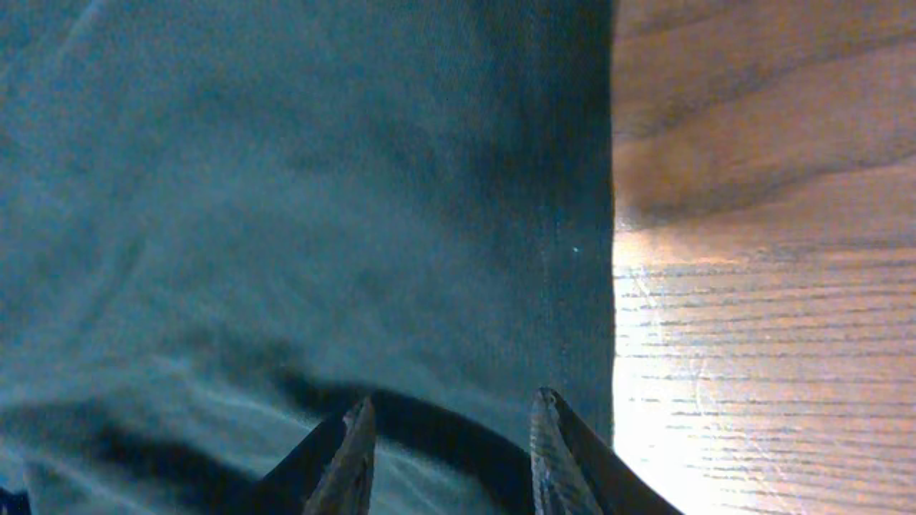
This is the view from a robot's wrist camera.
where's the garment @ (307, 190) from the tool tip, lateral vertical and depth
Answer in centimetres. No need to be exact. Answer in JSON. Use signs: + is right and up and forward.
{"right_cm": -5, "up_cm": 2, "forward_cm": 8}

